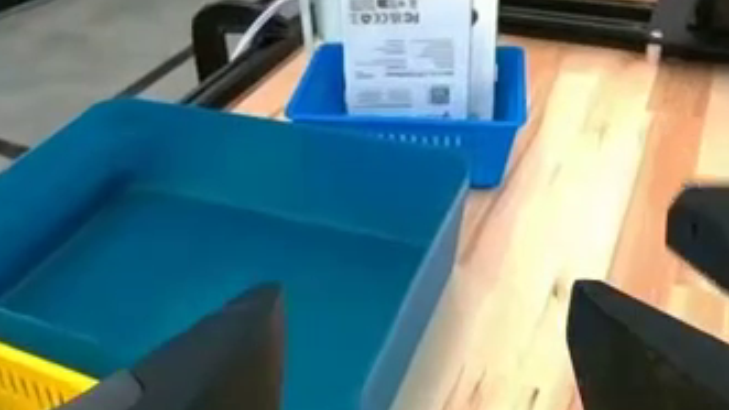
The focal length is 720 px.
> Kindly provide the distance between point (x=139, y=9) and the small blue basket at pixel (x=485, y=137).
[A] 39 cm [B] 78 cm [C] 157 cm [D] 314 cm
D
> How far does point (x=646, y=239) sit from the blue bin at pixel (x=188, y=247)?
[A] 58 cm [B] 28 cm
B
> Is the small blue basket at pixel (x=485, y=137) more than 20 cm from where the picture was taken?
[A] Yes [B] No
A
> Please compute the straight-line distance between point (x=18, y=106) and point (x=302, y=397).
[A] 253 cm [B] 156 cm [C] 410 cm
A
